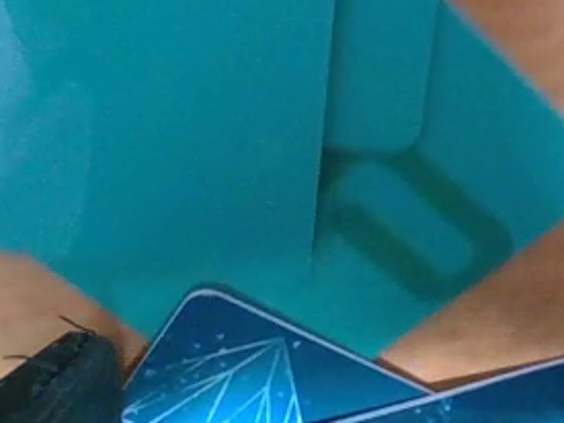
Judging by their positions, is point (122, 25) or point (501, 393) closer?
point (122, 25)

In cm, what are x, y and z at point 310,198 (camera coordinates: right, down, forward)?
(0.3, -0.2, 8.5)

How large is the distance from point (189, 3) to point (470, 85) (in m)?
0.03

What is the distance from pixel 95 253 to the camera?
0.09 meters

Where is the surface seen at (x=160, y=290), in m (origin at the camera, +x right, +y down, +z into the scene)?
(-0.014, 0.009, 0.095)

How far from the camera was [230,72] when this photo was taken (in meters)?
0.08

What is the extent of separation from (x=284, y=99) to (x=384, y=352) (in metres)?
0.04

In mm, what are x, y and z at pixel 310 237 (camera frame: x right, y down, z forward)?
(3, 3, 88)

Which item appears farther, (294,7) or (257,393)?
(257,393)

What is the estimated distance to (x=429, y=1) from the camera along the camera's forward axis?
72mm

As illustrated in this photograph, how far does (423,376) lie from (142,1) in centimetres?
5.7

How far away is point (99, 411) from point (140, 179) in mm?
32

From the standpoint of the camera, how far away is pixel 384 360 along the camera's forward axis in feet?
0.33

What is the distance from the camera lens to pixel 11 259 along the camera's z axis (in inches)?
3.76

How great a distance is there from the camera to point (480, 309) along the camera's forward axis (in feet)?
0.31

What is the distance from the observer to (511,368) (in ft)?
0.32

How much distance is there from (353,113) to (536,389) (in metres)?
0.04

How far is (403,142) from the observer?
0.08 metres

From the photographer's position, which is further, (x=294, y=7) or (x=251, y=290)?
(x=251, y=290)

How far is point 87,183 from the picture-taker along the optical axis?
8.7 centimetres
